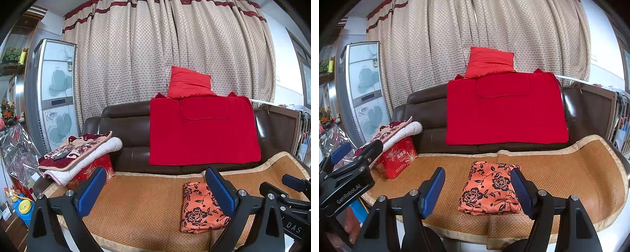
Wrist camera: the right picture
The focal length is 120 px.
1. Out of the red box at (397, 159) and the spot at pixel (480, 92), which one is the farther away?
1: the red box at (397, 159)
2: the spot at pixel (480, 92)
2
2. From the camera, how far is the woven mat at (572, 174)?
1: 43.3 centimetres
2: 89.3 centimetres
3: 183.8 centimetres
1
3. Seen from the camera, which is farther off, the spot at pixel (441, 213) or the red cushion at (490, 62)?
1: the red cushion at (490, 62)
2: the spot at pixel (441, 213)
1
